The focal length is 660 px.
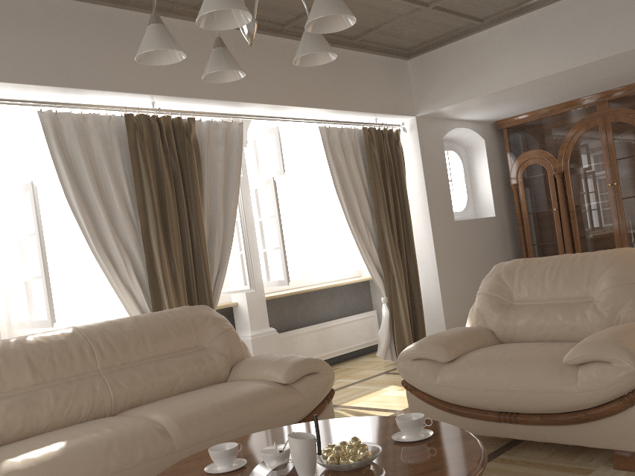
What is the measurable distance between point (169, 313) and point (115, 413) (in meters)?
0.70

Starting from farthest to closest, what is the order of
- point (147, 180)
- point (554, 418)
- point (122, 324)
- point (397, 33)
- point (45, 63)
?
point (397, 33) → point (147, 180) → point (45, 63) → point (122, 324) → point (554, 418)

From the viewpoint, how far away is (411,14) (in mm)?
5277

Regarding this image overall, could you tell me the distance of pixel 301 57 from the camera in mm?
2513

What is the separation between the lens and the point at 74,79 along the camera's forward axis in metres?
4.06

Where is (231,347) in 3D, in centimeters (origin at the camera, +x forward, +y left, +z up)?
(381, 49, -63)

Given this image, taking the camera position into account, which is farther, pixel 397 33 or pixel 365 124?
pixel 365 124

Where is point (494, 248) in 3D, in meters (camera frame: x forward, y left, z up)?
(7.18, -1.94, -0.12)

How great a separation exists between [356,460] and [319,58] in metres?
1.47

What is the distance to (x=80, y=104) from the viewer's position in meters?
4.17

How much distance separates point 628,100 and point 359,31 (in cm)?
283

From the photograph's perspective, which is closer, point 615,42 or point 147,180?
point 147,180

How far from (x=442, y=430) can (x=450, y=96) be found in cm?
435

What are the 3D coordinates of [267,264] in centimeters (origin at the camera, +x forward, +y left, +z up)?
(579, 44, -23)

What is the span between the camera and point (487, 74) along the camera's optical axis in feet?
19.2

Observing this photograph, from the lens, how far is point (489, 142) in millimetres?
7360

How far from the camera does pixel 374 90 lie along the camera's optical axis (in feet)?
19.9

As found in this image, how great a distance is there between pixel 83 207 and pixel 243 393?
5.66 feet

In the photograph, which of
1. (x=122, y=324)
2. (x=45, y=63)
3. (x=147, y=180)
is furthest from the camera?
(x=147, y=180)

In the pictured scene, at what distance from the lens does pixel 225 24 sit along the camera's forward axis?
2032mm

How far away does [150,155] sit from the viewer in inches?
177

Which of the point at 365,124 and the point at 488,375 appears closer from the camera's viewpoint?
the point at 488,375

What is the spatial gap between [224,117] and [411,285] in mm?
2441
